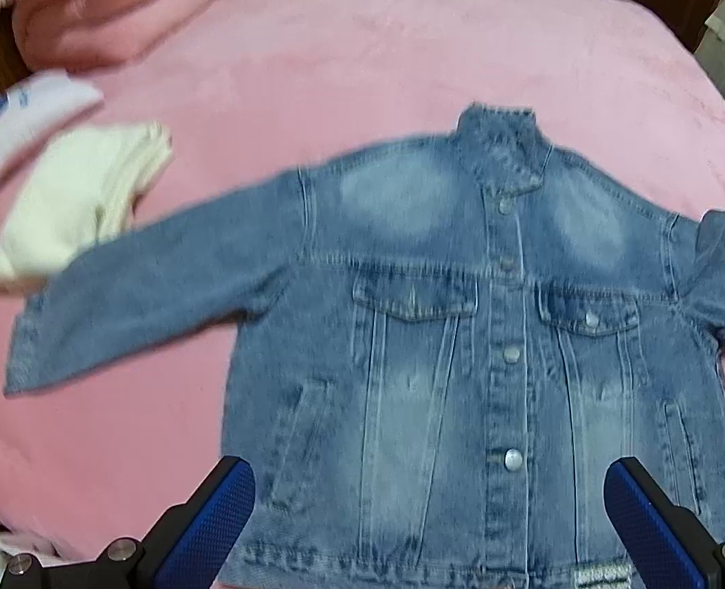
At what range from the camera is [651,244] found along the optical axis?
0.466 meters

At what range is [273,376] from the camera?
15.93 inches

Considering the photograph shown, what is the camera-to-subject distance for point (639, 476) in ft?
0.271

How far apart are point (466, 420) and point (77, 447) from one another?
1.431ft

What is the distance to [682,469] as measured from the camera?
31.0 centimetres

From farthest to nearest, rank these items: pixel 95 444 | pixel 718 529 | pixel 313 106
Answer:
pixel 313 106 > pixel 95 444 > pixel 718 529

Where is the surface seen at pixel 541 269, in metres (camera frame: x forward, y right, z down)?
(0.454, 0.202, -0.032)

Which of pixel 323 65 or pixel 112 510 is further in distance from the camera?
pixel 323 65

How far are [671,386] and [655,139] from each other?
48.7 centimetres

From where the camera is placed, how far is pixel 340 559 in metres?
0.313

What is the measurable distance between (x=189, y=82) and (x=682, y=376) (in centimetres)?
98.4

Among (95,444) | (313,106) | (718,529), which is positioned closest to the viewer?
(718,529)

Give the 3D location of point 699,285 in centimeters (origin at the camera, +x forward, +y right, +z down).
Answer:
(41.6, 42.3, -2.5)

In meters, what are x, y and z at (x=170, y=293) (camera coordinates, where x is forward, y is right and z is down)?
(0.467, -0.229, -0.006)

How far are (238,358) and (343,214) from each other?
21.0 centimetres

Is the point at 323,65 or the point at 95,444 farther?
the point at 323,65

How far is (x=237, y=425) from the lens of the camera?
383 mm

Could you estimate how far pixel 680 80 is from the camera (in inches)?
28.70

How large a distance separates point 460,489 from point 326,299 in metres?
0.232

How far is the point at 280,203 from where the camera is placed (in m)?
0.529

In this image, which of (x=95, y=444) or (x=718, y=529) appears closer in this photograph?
(x=718, y=529)

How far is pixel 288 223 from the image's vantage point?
510 mm

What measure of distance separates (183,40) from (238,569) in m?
1.185
